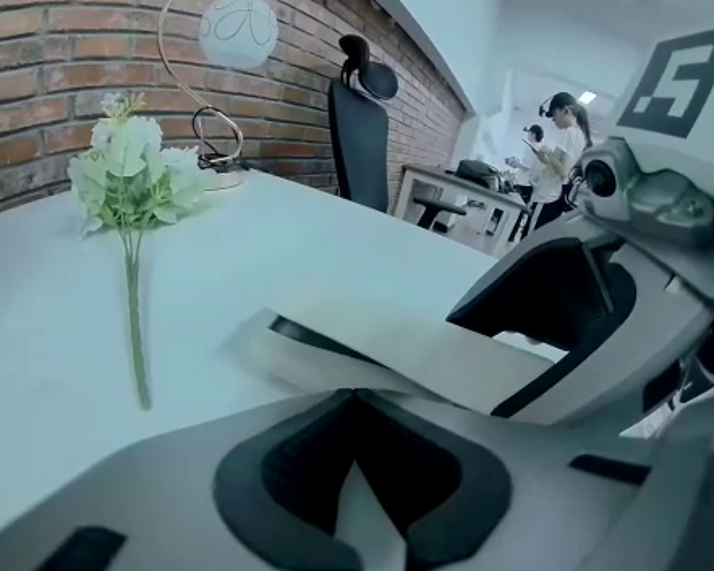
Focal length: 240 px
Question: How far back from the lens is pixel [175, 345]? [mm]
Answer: 120 mm

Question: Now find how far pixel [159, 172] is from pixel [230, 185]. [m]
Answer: 0.193 m

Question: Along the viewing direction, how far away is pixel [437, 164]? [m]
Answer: 2.174 m

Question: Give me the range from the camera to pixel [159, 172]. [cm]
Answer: 19.4 cm

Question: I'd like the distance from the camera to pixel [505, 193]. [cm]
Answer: 149.5 cm

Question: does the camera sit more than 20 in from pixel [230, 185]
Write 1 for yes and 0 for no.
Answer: 0

